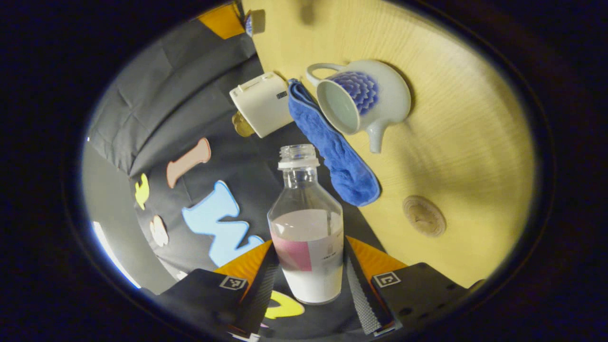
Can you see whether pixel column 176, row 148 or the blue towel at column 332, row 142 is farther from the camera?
Pixel column 176, row 148 is farther.
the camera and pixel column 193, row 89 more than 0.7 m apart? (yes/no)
no
